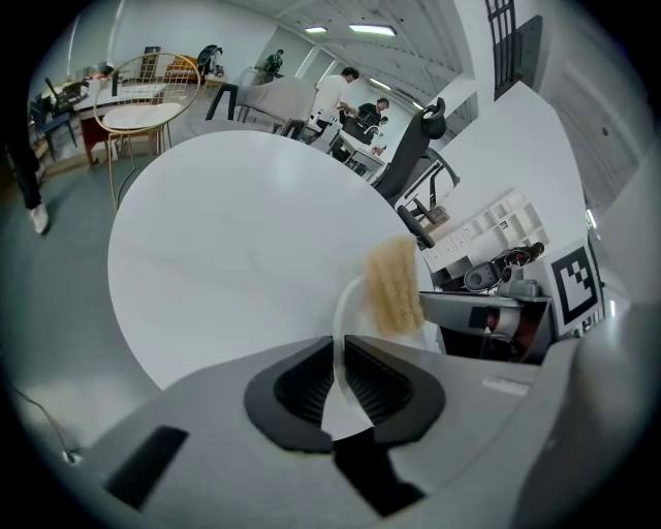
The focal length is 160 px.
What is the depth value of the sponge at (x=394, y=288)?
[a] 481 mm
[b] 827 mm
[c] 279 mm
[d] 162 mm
[d]
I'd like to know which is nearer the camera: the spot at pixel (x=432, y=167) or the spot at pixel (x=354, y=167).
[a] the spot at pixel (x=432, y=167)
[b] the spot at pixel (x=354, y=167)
[a]
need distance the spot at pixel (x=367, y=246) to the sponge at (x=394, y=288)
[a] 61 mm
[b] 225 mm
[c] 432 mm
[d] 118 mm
[d]
